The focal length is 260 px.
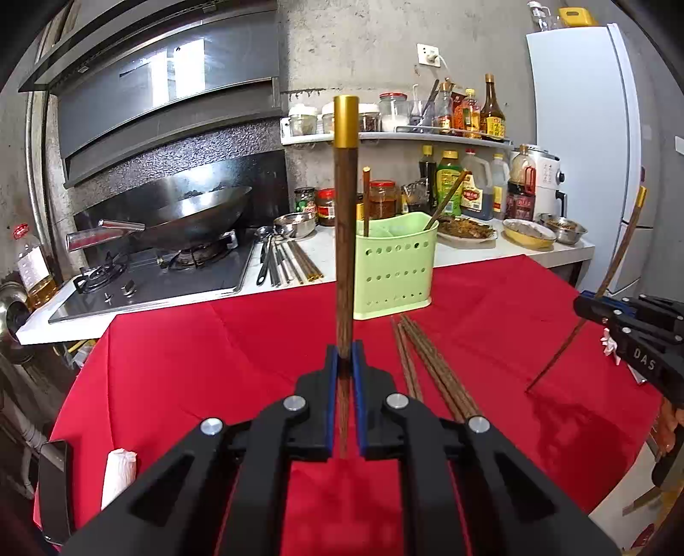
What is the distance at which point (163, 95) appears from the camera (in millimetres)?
507

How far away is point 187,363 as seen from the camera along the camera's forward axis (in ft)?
1.054

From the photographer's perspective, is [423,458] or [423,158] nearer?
[423,458]

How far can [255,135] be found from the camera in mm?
699

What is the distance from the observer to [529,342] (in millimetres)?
312

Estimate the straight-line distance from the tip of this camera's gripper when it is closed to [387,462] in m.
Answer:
0.153

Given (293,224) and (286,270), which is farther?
(293,224)

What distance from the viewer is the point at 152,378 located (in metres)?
0.292

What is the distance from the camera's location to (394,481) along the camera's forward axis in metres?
0.186

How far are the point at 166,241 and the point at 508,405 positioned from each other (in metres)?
0.683

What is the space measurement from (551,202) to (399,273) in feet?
2.816

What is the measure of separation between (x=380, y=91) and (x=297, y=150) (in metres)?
0.346

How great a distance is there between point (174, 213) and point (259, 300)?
49.6 cm

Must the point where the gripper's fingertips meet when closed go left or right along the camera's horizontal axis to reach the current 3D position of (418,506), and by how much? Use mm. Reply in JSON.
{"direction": "right", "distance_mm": 16}

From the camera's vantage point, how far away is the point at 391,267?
36.5 centimetres

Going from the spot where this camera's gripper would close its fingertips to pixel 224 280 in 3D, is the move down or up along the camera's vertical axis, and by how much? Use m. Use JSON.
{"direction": "up", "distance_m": 0.051}

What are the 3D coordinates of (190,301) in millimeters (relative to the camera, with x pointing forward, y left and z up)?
(464, 301, -26)

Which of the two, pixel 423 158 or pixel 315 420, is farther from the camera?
pixel 423 158

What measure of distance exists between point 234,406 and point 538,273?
0.632 meters

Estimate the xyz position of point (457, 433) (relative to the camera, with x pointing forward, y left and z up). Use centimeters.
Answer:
(6.6, -3.5, -4.4)

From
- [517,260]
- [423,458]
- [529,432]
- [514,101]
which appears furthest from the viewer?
[514,101]

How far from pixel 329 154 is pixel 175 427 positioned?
2.701 feet

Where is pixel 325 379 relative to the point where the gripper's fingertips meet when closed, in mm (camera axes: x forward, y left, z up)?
(-39, 6, 2)

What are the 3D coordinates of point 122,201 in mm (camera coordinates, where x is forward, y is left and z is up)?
(676, 799, 319)

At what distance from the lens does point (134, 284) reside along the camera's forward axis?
51.2cm

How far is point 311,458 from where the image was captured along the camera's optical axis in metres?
0.061

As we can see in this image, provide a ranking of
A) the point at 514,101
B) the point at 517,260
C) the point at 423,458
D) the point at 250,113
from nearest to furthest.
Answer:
1. the point at 423,458
2. the point at 517,260
3. the point at 250,113
4. the point at 514,101
